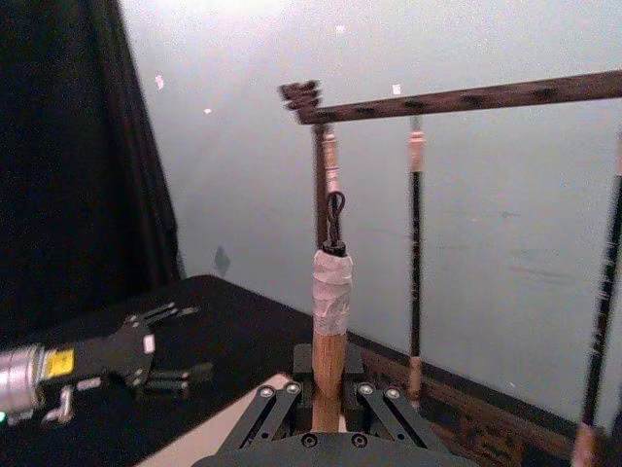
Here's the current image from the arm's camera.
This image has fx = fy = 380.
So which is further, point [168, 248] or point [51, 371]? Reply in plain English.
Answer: Point [168, 248].
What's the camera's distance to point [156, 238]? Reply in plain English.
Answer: It's roughly 990 millimetres from the lens.
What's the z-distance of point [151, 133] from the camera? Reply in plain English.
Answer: 948 millimetres from the camera.
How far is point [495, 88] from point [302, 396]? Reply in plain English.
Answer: Estimated: 212 millimetres.
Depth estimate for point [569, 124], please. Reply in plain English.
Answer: It's roughly 346 millimetres from the lens.
